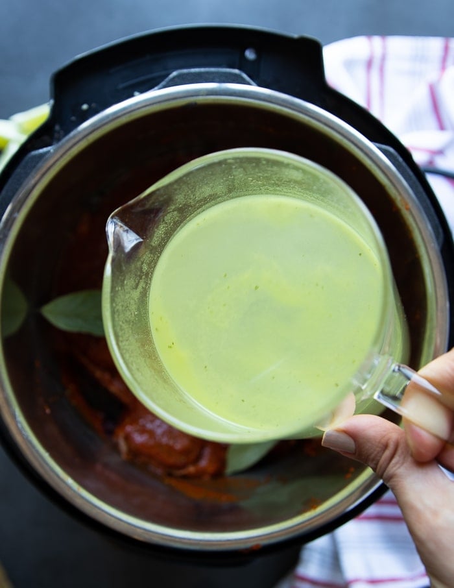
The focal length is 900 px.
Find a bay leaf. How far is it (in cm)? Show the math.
Location: (76, 312)
Endpoints: (41, 309), (102, 314)
Apparent size = sqrt((102 - 41)^2 + (314 - 309)^2) = 61 px
Actual size ≈ 3.9 cm
Depth = focal length * actual size / apparent size = 900 * 3.9 / 61 = 57.5 cm
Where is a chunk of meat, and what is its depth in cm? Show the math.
Location: (167, 447)
Endpoints: (117, 428), (224, 469)
Apparent size = sqrt((224 - 117)^2 + (469 - 428)^2) = 115 px
Actual size ≈ 7.5 cm
Depth = focal length * actual size / apparent size = 900 * 7.5 / 115 = 58.7 cm
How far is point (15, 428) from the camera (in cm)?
51.4
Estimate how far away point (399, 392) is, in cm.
43.8
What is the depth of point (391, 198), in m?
0.498
